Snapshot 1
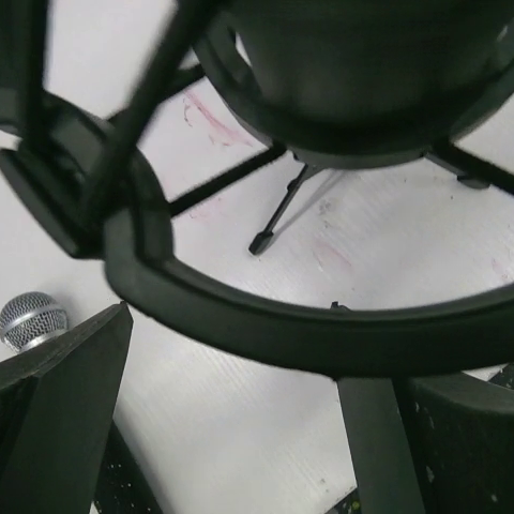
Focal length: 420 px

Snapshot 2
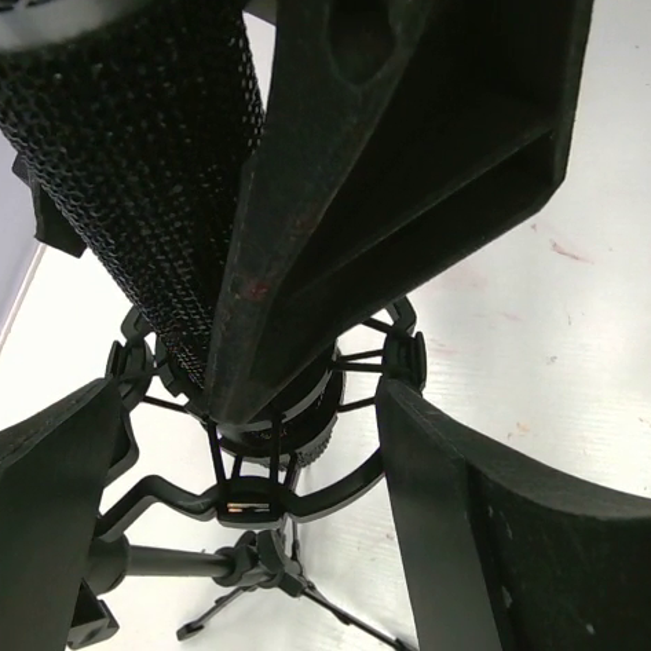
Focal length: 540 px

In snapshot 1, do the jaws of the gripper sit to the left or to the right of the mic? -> right
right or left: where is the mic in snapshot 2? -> left
